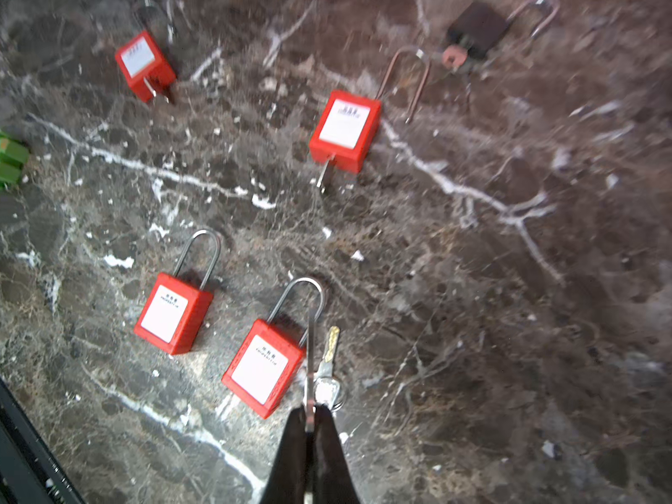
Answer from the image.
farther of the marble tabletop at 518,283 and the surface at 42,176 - the surface at 42,176
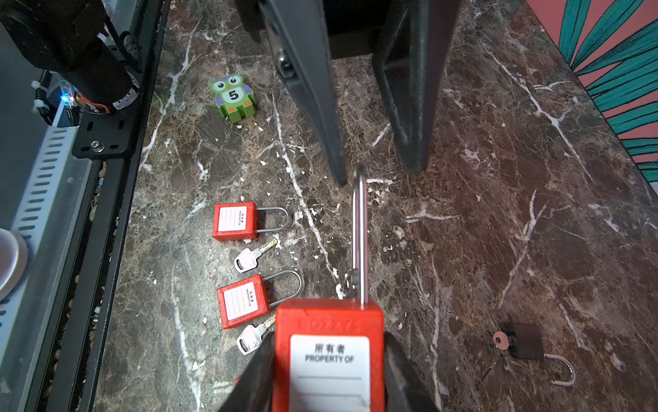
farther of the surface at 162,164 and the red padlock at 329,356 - the surface at 162,164
